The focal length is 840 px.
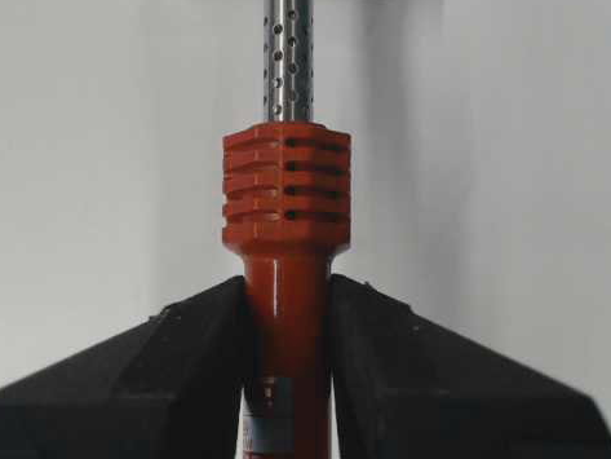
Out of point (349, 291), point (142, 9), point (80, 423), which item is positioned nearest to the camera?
point (80, 423)

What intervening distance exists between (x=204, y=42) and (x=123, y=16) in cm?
2.1

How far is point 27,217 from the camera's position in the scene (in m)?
0.21

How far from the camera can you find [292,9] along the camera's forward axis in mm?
160

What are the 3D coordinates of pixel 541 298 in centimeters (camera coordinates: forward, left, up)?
(23.1, -6.5, -1.9)

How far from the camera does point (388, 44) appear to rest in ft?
0.72

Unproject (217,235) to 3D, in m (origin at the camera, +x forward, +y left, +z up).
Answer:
(0.219, 0.023, -0.002)

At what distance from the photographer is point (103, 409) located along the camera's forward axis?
8.0 cm

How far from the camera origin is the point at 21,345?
21.6 centimetres

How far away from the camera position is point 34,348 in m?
0.22

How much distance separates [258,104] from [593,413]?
15.0 centimetres

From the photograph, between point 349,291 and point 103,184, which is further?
point 103,184

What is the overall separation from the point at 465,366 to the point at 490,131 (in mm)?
140

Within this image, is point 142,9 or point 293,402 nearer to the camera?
point 293,402

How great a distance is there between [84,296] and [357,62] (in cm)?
9.3

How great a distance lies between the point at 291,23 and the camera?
16.0 centimetres

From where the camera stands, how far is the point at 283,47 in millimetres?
159
